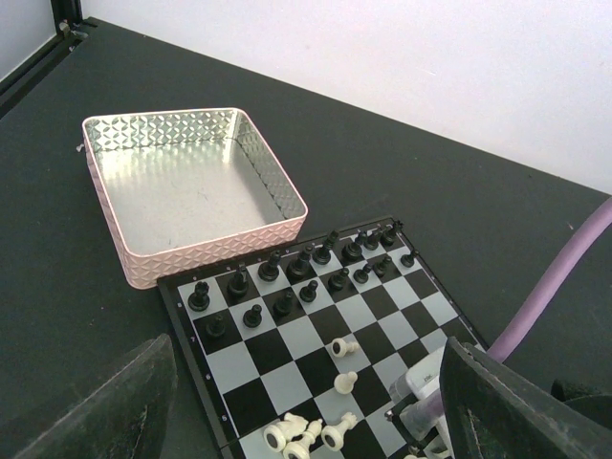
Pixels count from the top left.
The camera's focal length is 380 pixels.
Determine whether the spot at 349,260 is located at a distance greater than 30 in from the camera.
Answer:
no
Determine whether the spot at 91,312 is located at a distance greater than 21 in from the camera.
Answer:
no
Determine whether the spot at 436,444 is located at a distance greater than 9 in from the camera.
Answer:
no
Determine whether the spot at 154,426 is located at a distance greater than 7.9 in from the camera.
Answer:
no
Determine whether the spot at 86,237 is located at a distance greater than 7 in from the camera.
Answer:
yes
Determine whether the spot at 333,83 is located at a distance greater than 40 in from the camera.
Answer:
no
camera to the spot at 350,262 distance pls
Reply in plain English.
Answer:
Around 15.5 in.
